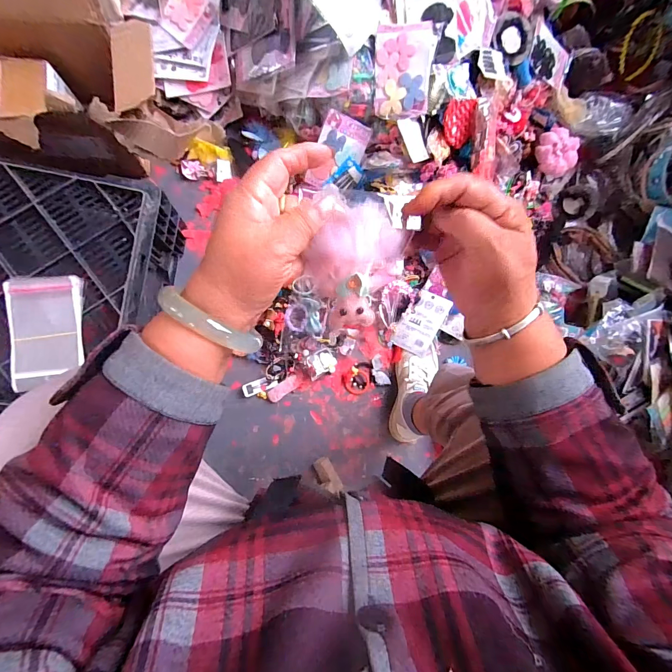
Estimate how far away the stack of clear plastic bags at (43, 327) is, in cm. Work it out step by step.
Edge pixels: (28, 277), (28, 390)
Actual size ≈ 17.1 cm
Size in the image = 390 - 277 = 113 px
Focal length ≈ 350 px
Distance from the camera = focal length · actual size / size in the image = 350 · 17.1 / 113 = 53.0 cm
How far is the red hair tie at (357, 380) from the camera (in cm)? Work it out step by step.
Edge pixels: (357, 367), (357, 395)
Actual size ≈ 6.4 cm
Size in the image = 395 - 367 = 28 px
Distance from the camera = focal length · actual size / size in the image = 350 · 6.4 / 28 = 80.0 cm
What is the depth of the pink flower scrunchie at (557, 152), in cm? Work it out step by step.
Edge pixels: (555, 125), (555, 178)
Actual size ≈ 11.9 cm
Size in the image = 178 - 125 = 53 px
Distance from the camera = focal length · actual size / size in the image = 350 · 11.9 / 53 = 78.6 cm
